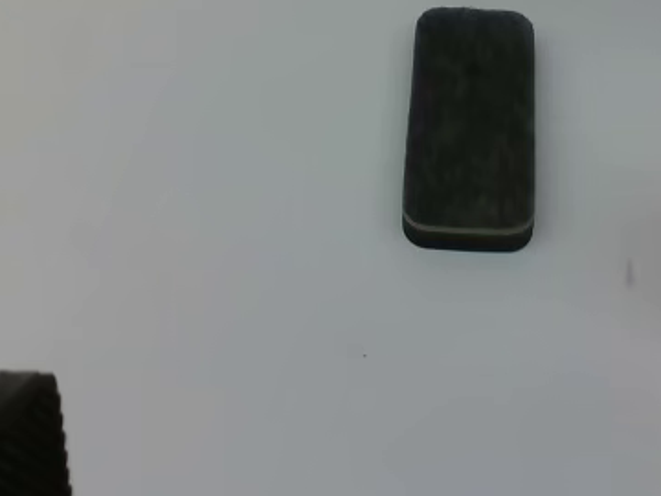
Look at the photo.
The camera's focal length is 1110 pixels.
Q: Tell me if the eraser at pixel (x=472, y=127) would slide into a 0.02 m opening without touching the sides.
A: No.
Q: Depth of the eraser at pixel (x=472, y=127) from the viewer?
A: Looks like 37.8 cm.
